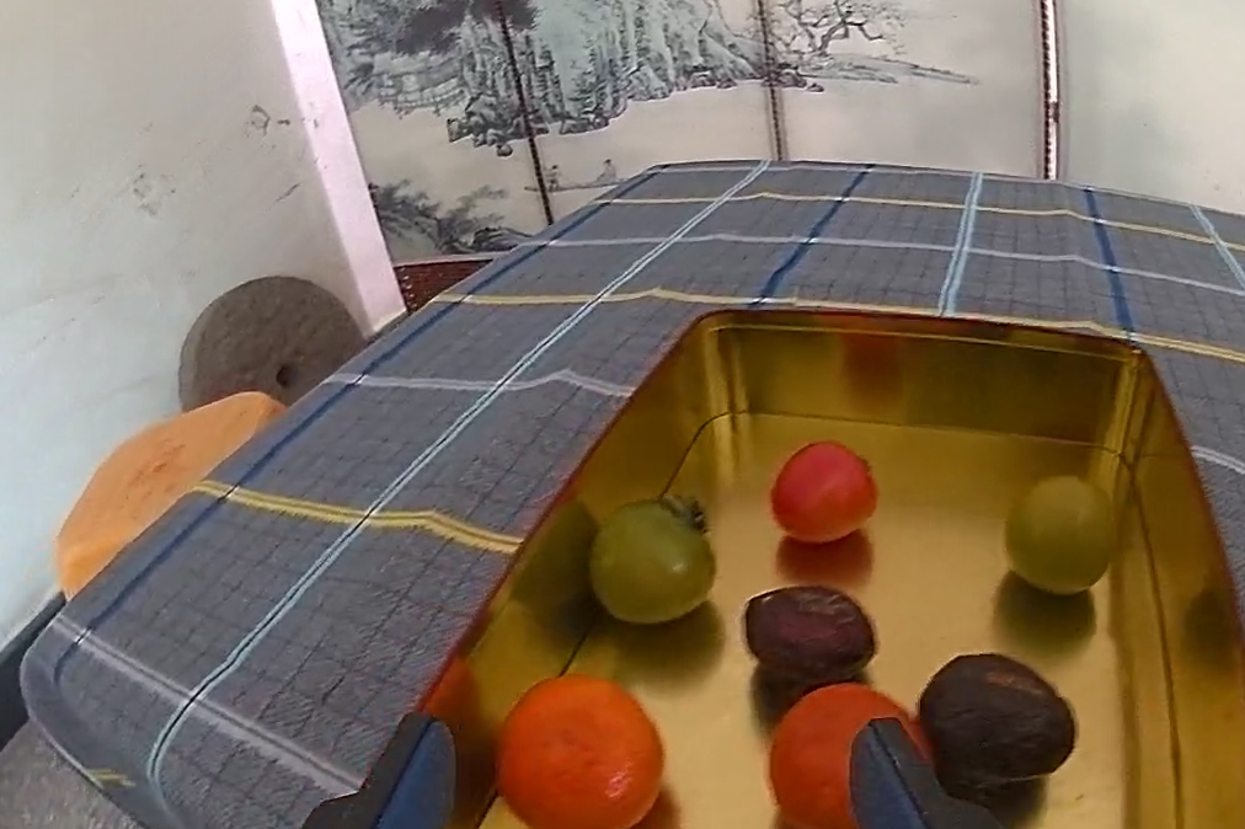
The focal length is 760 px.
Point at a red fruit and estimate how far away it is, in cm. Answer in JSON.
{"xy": [826, 492], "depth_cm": 23.1}
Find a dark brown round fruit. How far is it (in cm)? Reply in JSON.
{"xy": [997, 720], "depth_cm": 15.3}
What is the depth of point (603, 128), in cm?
124.7
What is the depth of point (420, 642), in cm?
24.3
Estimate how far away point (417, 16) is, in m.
1.208
